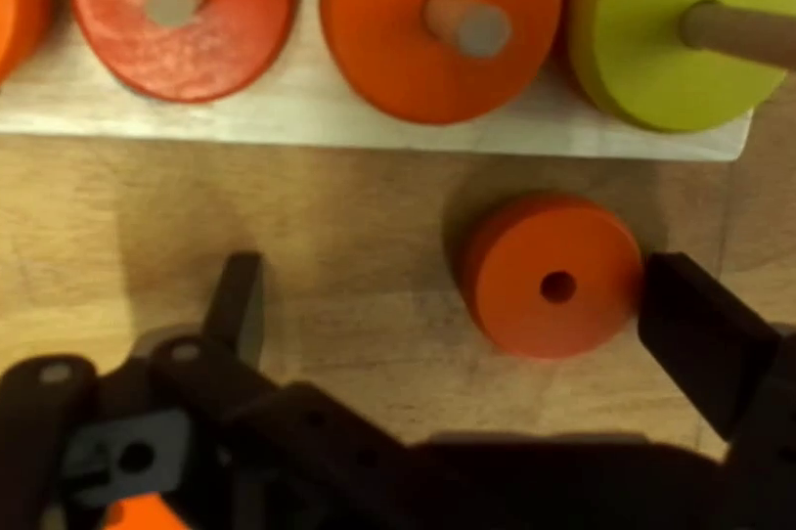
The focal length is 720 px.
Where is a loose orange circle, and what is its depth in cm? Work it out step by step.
Position in the image: (523, 277)
Edge pixels: (466, 304), (637, 243)
Size in the image = √((637 - 466)² + (304 - 243)²) = 182 px
Actual size ≈ 3.7 cm
Depth = focal length × actual size / size in the image = 720 × 3.7 / 182 = 14.6 cm
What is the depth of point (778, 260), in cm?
16.1
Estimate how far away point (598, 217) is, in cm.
14.5
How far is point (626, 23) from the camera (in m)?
0.112
